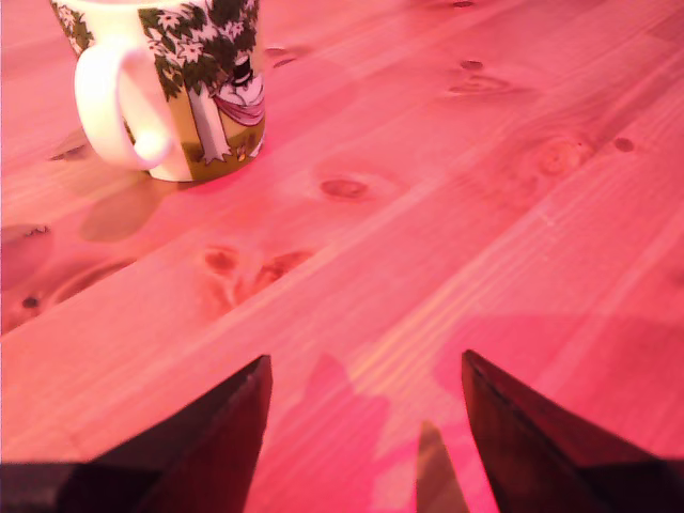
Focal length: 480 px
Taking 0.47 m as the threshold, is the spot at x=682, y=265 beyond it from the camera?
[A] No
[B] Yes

A

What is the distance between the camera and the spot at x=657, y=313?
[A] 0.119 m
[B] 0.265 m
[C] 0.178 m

C

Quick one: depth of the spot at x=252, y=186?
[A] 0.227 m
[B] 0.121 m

A

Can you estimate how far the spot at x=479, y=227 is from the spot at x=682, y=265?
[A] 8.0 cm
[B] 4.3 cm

A

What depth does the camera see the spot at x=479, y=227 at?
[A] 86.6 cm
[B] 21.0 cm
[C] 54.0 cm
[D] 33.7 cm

B

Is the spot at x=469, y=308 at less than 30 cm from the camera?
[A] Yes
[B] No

A

